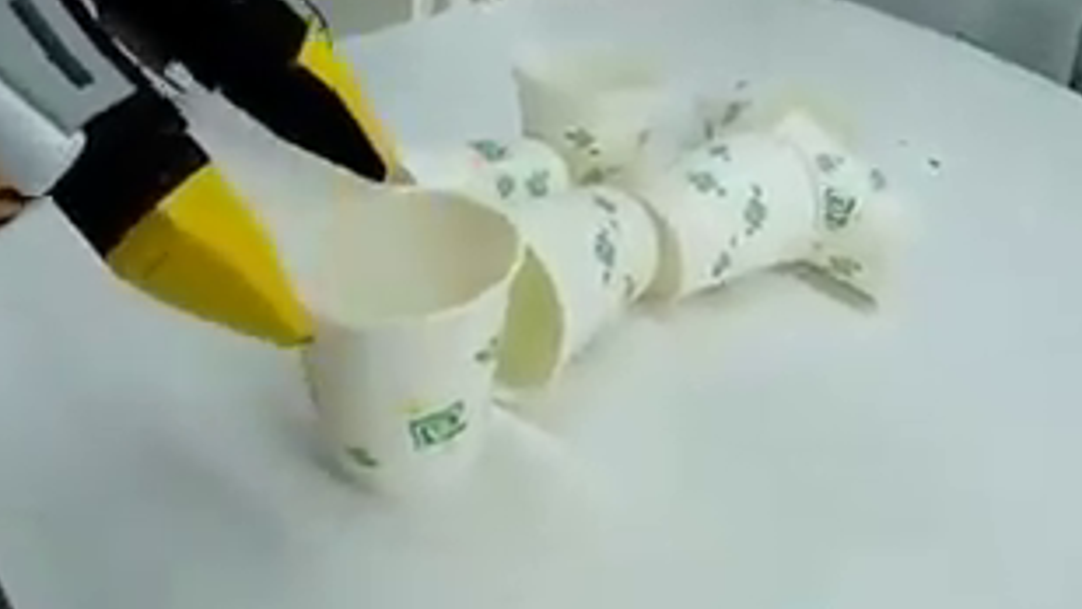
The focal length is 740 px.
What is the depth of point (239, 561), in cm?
22.5
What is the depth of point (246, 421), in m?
0.274
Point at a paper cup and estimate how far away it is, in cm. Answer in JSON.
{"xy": [418, 264], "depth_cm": 23.9}
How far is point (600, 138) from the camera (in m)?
0.326
